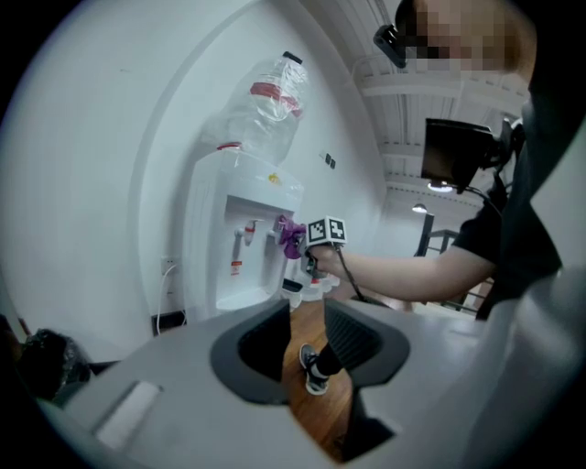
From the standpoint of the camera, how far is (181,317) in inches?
20.87

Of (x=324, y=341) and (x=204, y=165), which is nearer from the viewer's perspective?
(x=204, y=165)

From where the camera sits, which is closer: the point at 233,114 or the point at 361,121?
the point at 233,114

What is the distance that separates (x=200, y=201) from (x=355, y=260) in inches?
16.06

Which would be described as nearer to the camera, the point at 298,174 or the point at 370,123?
the point at 298,174

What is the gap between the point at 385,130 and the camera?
235.1 centimetres

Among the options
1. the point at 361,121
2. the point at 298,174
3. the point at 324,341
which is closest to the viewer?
the point at 324,341

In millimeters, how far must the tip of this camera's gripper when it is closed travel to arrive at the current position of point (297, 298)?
969

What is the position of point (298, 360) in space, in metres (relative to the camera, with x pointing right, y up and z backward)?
(0.002, -0.677, -0.575)

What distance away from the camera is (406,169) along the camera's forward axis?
349.8cm

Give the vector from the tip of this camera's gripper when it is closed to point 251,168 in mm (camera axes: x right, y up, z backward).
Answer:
(-117, 203, -180)

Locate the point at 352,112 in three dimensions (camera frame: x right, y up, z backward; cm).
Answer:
(75.8, 172.0, -150.3)

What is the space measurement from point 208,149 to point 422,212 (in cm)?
612.9

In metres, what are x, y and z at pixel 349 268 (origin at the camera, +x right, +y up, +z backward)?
(0.119, -0.084, -0.306)

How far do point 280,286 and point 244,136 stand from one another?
517mm

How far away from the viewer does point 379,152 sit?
9.562 feet

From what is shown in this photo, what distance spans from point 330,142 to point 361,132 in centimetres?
113.3

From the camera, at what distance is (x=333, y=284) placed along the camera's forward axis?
151.0 centimetres

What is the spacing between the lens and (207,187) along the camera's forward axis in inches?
10.99

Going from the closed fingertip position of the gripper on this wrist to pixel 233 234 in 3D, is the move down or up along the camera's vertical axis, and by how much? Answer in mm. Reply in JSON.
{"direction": "up", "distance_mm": 49}

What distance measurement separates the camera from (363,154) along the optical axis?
210.2cm

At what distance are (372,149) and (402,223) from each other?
10.950 ft

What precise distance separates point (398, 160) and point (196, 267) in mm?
4859

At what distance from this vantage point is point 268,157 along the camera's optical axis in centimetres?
39.6

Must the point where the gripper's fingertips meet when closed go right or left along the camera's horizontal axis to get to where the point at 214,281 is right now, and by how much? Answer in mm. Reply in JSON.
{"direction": "left", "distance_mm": 205}

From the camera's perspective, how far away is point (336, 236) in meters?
0.317

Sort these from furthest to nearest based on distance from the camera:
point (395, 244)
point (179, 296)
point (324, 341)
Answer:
point (395, 244)
point (324, 341)
point (179, 296)
